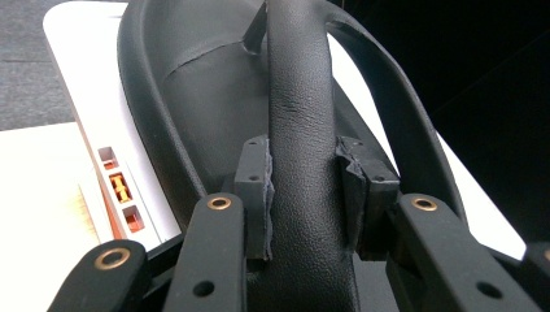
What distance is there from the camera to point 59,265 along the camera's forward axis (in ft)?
0.724

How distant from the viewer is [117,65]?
121 millimetres

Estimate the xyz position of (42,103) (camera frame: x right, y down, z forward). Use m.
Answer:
(-0.736, -0.167, 0.881)

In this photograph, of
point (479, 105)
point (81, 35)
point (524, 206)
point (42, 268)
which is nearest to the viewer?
point (81, 35)

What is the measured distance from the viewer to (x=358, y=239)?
79mm

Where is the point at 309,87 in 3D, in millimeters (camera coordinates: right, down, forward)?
(13, -25, 104)

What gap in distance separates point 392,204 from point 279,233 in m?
0.032

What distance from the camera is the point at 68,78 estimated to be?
11.9cm

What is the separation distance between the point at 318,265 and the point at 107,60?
11.8cm

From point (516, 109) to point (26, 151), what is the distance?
1.031 meters

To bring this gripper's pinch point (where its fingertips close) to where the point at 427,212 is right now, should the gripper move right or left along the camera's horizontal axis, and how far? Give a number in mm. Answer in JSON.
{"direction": "right", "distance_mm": 26}

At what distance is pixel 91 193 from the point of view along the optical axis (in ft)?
0.809

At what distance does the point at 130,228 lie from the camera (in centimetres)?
9.4

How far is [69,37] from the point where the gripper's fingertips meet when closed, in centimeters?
12.0

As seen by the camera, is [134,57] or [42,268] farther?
[42,268]

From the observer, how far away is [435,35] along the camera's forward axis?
0.968 m

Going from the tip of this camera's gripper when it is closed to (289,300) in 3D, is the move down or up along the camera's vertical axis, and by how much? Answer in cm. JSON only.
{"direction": "down", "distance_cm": 3.7}

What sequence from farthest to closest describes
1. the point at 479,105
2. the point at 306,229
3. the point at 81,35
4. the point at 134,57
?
the point at 479,105, the point at 81,35, the point at 134,57, the point at 306,229

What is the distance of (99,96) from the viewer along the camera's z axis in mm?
113

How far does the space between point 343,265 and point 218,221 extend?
40 millimetres

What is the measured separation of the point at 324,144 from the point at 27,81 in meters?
1.160

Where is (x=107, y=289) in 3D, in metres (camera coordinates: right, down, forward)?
(-0.029, 0.023, 0.049)

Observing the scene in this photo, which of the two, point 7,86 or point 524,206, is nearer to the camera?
point 524,206

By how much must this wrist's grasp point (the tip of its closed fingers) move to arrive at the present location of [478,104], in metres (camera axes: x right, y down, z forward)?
(0.609, -0.159, 0.741)

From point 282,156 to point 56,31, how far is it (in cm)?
12.1

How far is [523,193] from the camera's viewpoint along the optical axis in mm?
731
